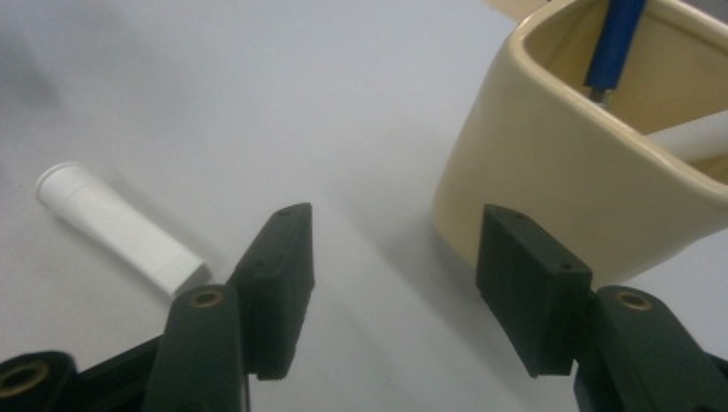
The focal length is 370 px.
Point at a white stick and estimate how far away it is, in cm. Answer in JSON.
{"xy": [691, 136], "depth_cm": 11.2}
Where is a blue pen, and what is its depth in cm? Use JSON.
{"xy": [615, 43], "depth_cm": 13.7}
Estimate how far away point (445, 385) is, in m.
0.17
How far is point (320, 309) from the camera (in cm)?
17.9
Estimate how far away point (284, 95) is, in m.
0.25
